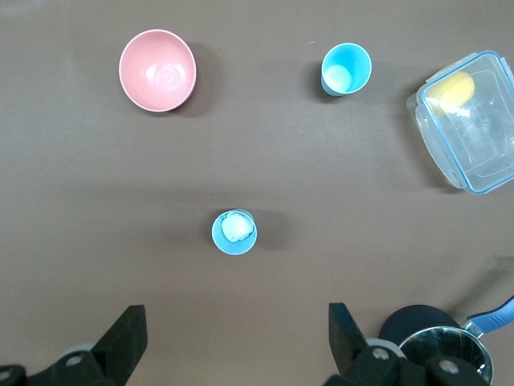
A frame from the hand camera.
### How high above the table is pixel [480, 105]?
It's 2.3 inches up.

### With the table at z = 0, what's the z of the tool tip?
The tips are 17.4 inches up.

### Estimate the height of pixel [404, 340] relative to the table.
It's 3.3 inches up.

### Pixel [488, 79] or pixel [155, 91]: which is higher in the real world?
Pixel [488, 79] is higher.

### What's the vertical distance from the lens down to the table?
It's 23.4 inches up.

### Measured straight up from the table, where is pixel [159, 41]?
It's 1.4 inches up.

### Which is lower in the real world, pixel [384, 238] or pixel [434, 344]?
It's pixel [384, 238].

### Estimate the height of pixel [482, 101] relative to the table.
It's 2.3 inches up.

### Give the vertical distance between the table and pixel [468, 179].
Its height is 2.6 inches.

